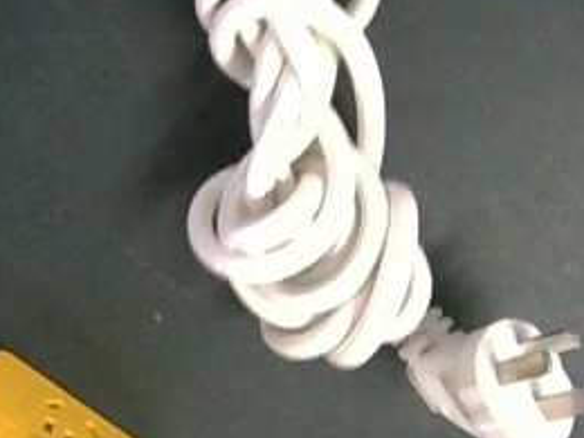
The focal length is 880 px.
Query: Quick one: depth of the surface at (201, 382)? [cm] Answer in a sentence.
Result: The range from the camera to the surface at (201, 382) is 26.4 centimetres.
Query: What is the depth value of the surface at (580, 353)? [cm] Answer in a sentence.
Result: From the look of it, the surface at (580, 353) is 27.6 centimetres from the camera.
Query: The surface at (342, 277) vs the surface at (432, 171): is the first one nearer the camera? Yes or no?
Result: yes
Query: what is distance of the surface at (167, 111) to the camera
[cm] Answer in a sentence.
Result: The distance between the lens and the surface at (167, 111) is 24.8 centimetres.
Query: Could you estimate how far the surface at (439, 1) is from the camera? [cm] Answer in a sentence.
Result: The surface at (439, 1) sits 25.3 centimetres from the camera.
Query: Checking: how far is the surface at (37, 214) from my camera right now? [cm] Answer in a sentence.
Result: The surface at (37, 214) has a depth from the camera of 24.9 centimetres.
